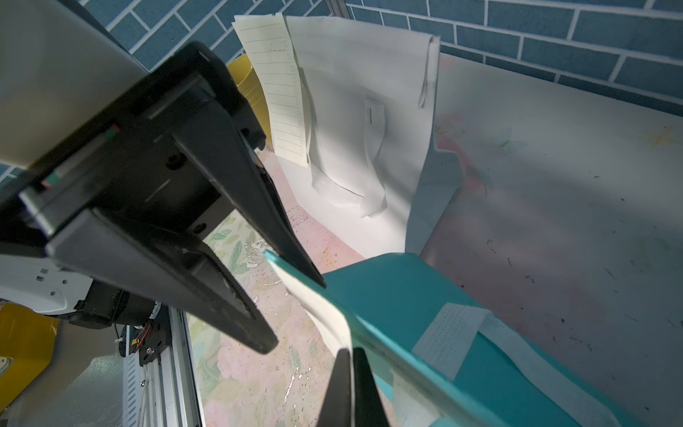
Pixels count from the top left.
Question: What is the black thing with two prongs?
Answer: A robot gripper

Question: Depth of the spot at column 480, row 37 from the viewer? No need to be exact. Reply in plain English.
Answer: 43 cm.

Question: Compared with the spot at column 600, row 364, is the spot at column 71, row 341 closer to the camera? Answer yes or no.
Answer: no

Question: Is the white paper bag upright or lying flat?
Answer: The white paper bag is standing upright.

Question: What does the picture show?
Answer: A black robot gripper is next to a teal item with a pale strap on a floral-patterned table, with a white paper bag standing behind it against a blue brick-patterned wall.

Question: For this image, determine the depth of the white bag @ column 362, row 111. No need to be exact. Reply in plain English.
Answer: It's roughly 19 cm from the lens.

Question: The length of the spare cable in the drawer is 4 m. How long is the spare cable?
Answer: The spare cable is 4 m long.

